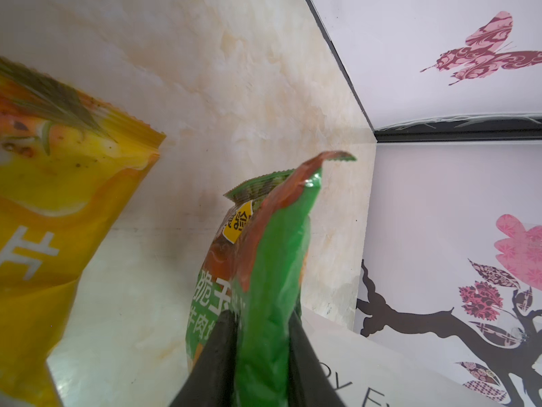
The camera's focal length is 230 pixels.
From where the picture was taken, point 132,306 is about 14 centimetres away.
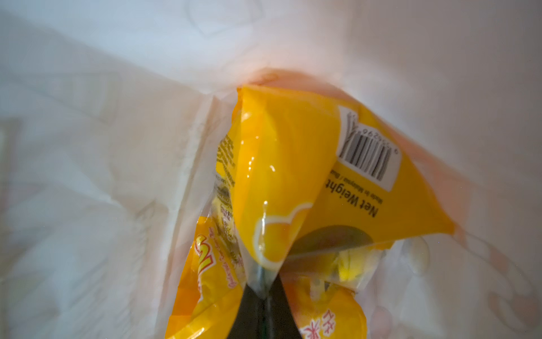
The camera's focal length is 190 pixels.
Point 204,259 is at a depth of 11 centimetres.
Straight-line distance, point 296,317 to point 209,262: 6 centimetres.
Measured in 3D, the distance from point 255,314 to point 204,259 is 6 centimetres.
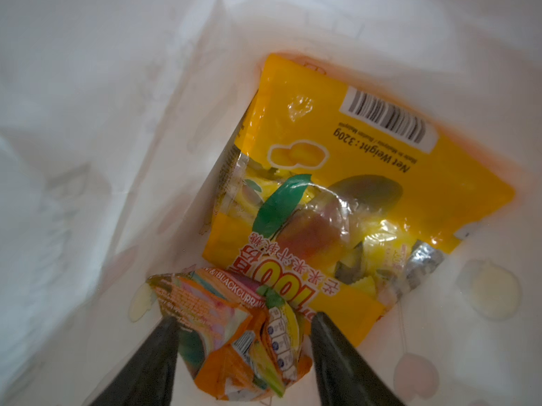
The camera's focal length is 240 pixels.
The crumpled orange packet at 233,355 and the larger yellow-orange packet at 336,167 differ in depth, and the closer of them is the larger yellow-orange packet.
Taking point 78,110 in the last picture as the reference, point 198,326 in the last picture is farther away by 11 centimetres.
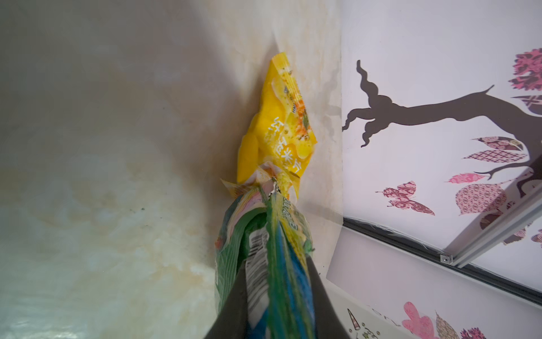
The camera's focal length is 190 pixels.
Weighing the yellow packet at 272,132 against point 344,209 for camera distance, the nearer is the yellow packet at 272,132.
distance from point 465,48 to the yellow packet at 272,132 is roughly 39 centimetres
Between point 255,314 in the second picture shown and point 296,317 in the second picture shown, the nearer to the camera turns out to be point 255,314 in the second picture shown.
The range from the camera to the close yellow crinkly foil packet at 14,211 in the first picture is 7 centimetres.
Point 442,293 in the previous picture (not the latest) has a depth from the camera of 15 centimetres.
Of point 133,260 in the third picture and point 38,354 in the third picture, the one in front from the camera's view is point 38,354 in the third picture.
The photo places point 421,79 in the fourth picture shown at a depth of 38 centimetres.
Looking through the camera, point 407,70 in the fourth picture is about 38 centimetres away.
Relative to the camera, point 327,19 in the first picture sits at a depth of 35 centimetres.
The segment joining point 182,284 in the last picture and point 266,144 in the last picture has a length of 13 centimetres.
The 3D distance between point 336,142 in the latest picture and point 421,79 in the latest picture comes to 20 centimetres.
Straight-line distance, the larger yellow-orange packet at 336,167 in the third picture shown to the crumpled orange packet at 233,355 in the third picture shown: 14 centimetres.
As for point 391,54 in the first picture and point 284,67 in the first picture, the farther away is point 391,54 in the first picture.
